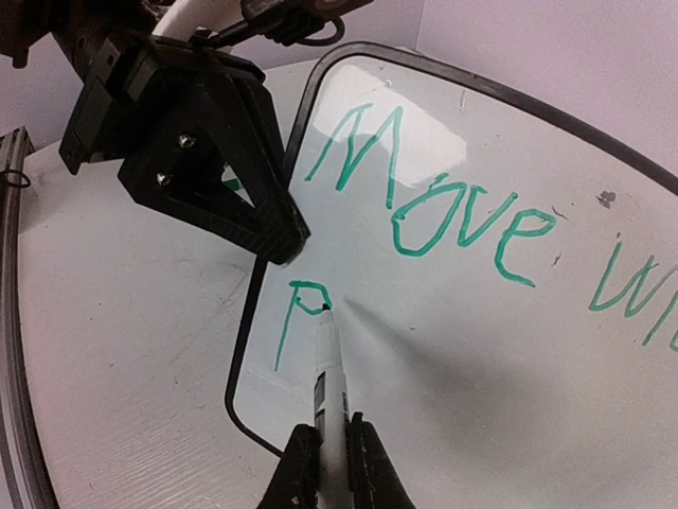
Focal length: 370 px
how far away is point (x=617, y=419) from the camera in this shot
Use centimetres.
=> 10.5
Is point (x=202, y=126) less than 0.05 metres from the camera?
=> No
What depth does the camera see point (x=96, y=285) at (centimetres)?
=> 27.7
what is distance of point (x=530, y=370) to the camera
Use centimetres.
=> 11.8
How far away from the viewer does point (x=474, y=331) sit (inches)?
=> 4.9
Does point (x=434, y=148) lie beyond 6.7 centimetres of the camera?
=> Yes
